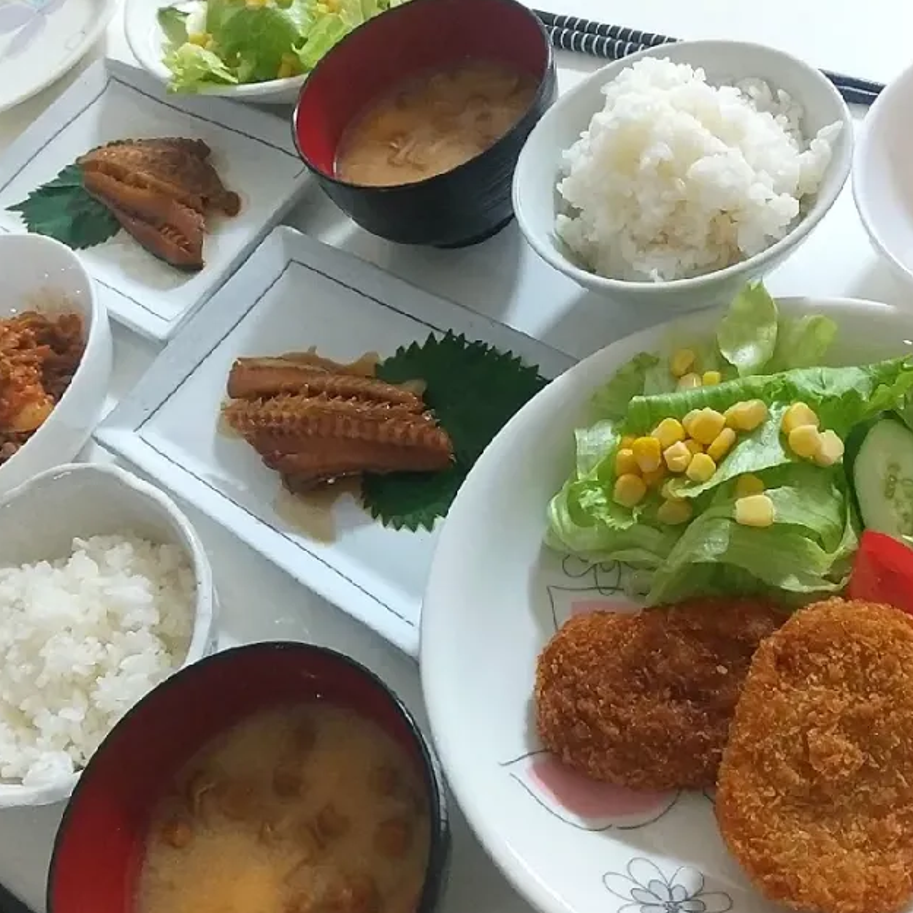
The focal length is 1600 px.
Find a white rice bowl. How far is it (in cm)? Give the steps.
Pixel: (687, 174)
Endpoints: (558, 215), (842, 124)
Size in pixels = sqrt((842 - 558)**2 + (215 - 124)**2) = 298 px
Physical size ~ 10.4 cm
Depth = focal length * physical size / size in pixels = 1600 * 10.4 / 298 = 55.8 cm
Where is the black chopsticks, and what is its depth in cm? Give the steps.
Pixel: (643, 40)
Endpoints: (541, 22), (877, 92)
Size in pixels = sqrt((877 - 541)**2 + (92 - 22)**2) = 343 px
Physical size ~ 14.6 cm
Depth = focal length * physical size / size in pixels = 1600 * 14.6 / 343 = 68.1 cm
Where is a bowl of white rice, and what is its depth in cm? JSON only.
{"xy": [47, 633], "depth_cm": 56.2}
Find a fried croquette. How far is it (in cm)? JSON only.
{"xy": [843, 761], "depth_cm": 45.2}
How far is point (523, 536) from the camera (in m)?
0.524
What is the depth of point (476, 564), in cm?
50.8
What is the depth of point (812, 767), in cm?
45.3
